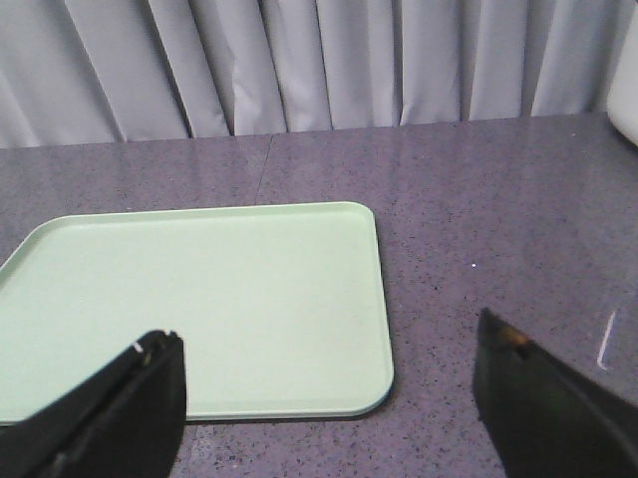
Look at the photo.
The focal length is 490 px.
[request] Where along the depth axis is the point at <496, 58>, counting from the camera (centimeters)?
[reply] 68.6 centimeters.
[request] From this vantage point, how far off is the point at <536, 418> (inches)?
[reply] 3.4 inches.
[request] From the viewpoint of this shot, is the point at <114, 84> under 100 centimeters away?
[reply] Yes.
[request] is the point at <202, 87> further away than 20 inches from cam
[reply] Yes.
